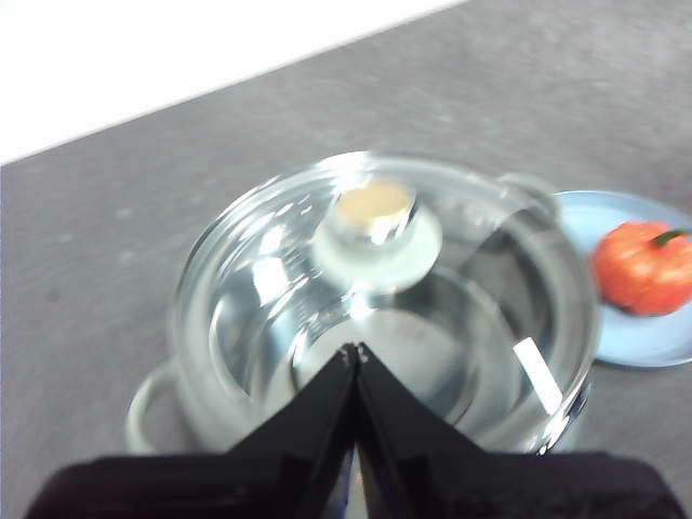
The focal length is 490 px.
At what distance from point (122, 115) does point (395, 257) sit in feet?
1.972

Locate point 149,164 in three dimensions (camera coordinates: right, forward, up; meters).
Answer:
(-0.262, 0.631, 0.122)

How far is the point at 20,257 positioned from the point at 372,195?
1.523 feet

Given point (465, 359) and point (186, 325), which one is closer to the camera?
point (186, 325)

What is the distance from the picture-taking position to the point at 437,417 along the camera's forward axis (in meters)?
0.090

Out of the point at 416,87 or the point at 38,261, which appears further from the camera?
the point at 416,87

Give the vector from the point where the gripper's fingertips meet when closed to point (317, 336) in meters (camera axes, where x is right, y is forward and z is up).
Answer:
(-0.030, 0.270, -0.036)

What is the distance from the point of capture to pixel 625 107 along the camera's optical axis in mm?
641

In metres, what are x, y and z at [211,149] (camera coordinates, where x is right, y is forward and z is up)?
(-0.187, 0.643, 0.145)

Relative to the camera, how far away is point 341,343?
0.409 m

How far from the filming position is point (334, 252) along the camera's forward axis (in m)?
0.259

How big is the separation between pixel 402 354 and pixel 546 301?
0.450 feet

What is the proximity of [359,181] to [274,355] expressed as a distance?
146 mm

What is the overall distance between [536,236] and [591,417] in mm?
158

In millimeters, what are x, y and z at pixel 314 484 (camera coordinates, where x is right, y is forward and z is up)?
(-6, 75, -34)

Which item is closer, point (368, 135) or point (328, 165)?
point (328, 165)

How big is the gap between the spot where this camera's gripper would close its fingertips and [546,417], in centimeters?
14.0

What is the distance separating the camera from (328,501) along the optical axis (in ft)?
0.290

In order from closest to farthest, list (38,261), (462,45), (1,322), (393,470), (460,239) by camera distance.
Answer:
(393,470) → (460,239) → (1,322) → (38,261) → (462,45)

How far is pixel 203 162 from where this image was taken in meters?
0.626

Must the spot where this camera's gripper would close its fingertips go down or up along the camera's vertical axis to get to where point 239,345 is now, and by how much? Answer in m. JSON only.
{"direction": "down", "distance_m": 0.030}

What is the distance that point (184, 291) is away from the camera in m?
0.300

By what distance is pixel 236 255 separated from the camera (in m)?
0.332

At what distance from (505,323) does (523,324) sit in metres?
0.027

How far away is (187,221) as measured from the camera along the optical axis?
21.79 inches

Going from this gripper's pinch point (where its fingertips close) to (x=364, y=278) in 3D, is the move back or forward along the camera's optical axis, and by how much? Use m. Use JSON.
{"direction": "forward", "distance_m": 0.119}

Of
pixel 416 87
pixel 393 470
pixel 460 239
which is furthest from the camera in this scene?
pixel 416 87
